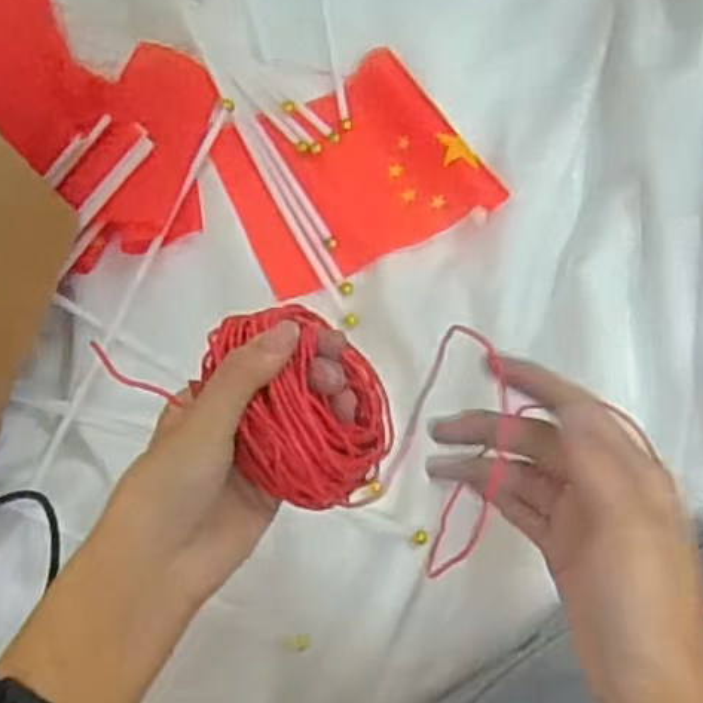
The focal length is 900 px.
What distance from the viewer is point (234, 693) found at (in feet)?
1.58

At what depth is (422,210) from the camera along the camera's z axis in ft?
1.90

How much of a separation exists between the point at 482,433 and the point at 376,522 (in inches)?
6.85

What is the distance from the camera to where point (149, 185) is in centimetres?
57.5

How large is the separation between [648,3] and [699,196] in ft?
0.54

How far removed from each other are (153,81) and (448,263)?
23.9 cm

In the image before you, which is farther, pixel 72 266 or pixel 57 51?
pixel 57 51

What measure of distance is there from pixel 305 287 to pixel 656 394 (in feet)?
0.72

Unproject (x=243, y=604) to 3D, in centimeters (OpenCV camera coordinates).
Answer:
(-6.0, 13.9, 49.7)

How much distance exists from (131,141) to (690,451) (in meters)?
0.39

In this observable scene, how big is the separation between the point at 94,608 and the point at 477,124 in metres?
0.40

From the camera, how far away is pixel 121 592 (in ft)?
1.10

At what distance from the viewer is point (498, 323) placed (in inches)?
21.84

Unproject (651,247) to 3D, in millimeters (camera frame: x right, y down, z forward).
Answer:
(182, -63, 552)

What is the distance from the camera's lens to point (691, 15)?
1.984 feet

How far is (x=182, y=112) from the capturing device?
59.4 cm

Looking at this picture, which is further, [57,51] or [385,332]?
[57,51]

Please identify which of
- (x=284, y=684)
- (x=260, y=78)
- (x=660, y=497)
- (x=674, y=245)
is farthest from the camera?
(x=260, y=78)

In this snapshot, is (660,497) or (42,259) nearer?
(660,497)

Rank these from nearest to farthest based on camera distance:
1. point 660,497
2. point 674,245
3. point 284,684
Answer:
point 660,497 < point 284,684 < point 674,245

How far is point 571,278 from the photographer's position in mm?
564

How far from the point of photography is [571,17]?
24.78 inches

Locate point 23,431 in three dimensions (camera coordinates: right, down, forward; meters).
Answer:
(-0.201, 0.049, 0.548)
